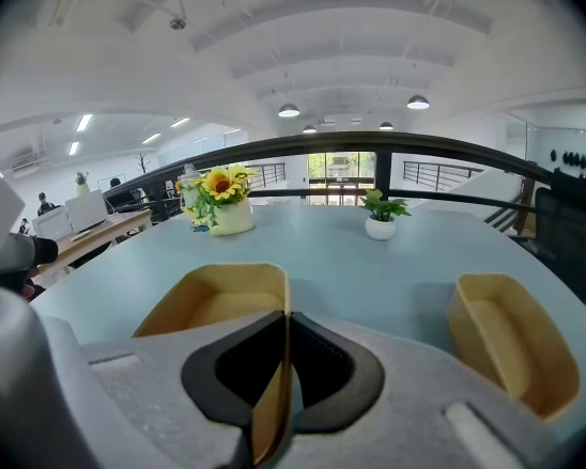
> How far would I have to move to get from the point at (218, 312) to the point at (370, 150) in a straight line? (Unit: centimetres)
About 68.1 cm
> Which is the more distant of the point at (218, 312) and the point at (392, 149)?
The point at (392, 149)
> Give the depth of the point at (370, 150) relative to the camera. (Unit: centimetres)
About 55.0 cm
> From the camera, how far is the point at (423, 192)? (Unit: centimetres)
About 58.0 cm
